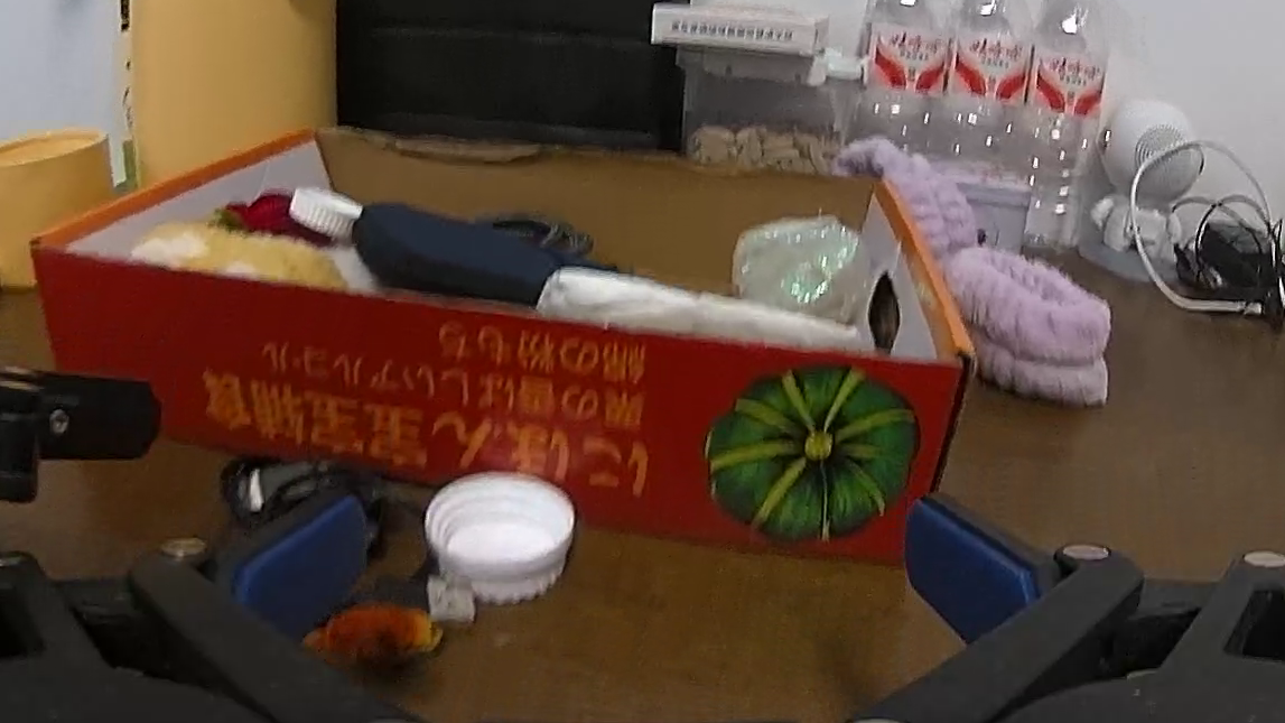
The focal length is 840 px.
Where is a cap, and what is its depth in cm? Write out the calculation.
Position in the image: (500, 538)
Edge pixels: (427, 538), (571, 538)
Apparent size = 571 - 427 = 144 px
True size ≈ 4.0 cm
Depth = focal length · true size / apparent size = 840 · 4.0 / 144 = 23.3 cm
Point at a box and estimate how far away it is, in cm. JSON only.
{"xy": [502, 401], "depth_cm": 23.5}
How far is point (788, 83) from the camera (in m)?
0.491
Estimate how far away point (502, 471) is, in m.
0.246
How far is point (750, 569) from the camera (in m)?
0.235
